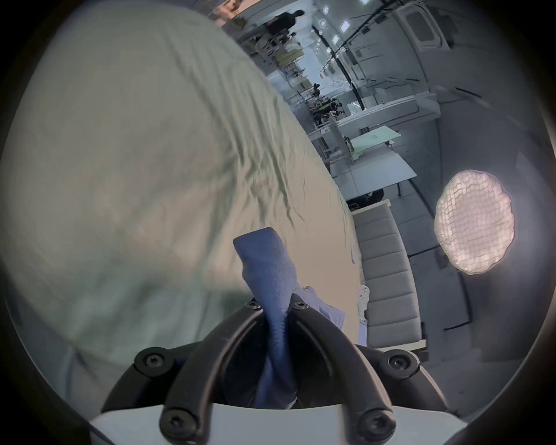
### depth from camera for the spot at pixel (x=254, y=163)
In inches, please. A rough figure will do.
Roughly 14 in.

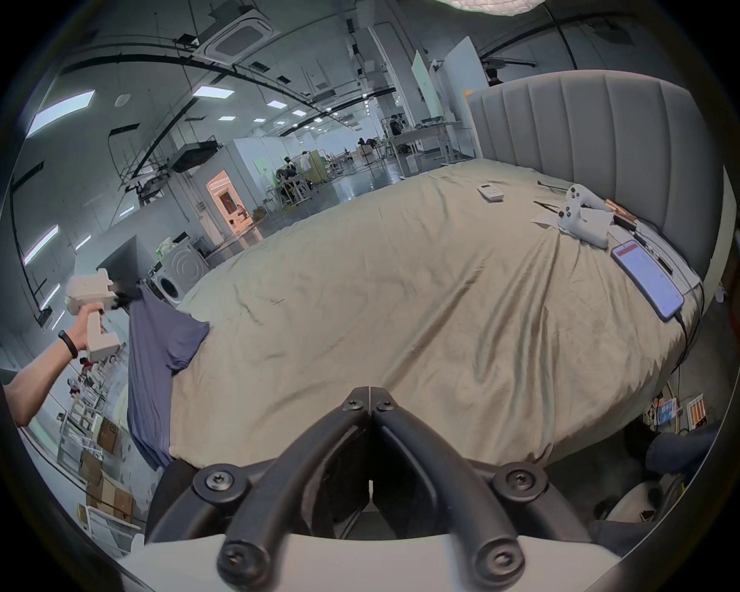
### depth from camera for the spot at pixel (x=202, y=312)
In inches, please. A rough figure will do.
Roughly 26 in.

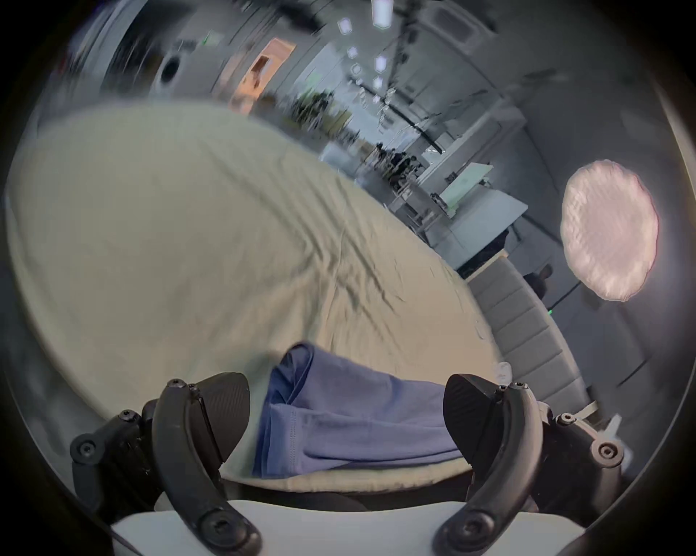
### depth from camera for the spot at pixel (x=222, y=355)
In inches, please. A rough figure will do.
Roughly 6 in.

